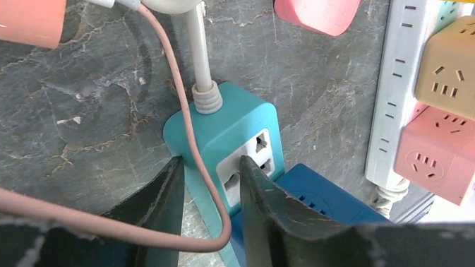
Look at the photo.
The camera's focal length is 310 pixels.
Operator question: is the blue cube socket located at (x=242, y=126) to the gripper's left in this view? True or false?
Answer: False
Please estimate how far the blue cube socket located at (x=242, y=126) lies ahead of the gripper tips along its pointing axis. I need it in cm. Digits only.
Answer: 0.8
